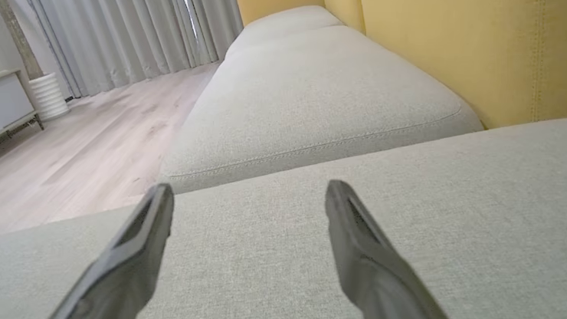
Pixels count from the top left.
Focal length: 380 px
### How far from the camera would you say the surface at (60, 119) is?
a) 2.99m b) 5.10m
a) 2.99m

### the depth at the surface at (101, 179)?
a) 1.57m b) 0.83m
a) 1.57m

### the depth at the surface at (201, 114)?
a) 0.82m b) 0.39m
a) 0.82m

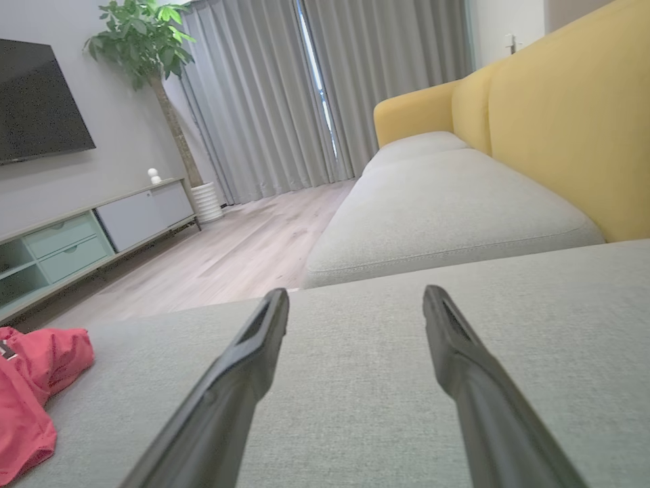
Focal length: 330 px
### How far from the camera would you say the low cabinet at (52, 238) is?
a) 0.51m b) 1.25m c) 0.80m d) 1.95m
d) 1.95m

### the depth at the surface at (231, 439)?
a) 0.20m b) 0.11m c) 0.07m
c) 0.07m

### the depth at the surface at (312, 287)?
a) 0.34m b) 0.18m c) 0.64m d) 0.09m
c) 0.64m

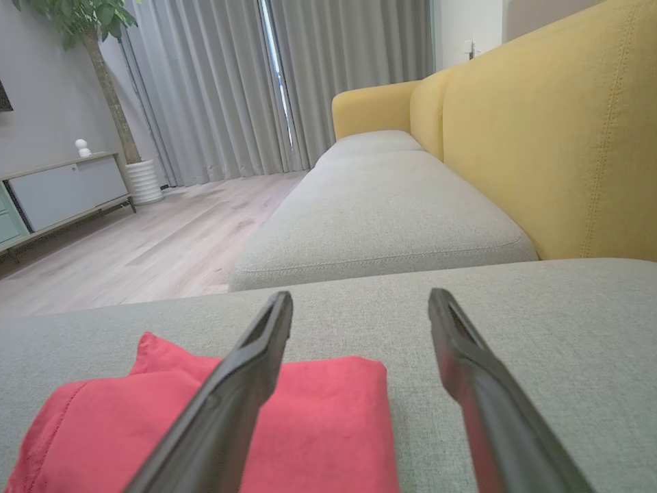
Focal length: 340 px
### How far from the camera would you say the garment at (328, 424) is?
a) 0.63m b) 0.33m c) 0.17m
c) 0.17m

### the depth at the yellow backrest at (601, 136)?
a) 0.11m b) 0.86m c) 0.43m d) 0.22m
c) 0.43m

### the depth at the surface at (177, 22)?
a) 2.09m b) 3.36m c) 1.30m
b) 3.36m

